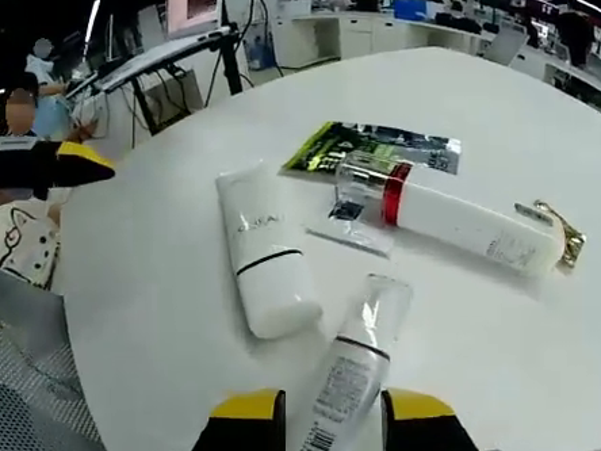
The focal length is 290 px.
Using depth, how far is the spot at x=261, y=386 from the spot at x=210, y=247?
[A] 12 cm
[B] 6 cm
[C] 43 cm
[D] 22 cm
A
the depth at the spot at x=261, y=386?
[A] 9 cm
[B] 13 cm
B
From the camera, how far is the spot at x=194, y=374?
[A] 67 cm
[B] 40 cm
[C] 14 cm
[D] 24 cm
C
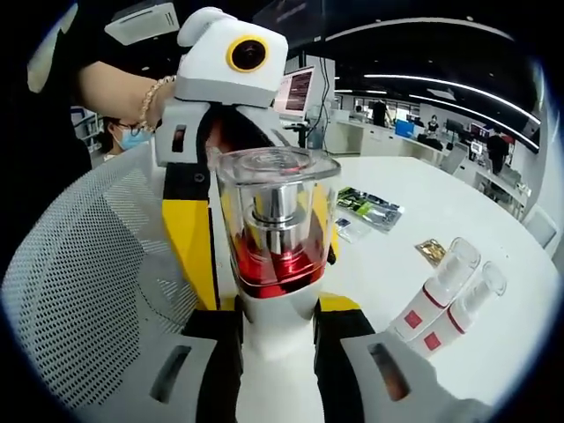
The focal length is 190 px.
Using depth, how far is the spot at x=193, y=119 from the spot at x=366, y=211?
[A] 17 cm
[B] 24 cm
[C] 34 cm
C
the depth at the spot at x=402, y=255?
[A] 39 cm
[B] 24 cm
B
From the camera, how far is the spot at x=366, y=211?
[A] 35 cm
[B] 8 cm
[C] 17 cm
A
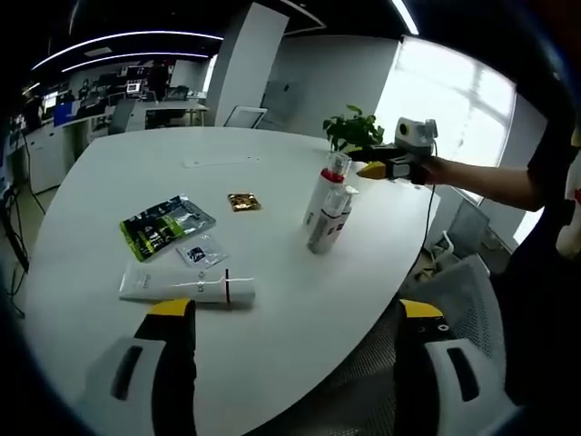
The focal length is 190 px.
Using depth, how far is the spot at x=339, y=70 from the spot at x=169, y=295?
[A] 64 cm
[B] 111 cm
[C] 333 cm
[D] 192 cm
C
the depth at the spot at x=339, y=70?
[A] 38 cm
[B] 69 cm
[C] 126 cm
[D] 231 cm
D
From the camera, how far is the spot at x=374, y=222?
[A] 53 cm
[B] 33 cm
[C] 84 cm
A
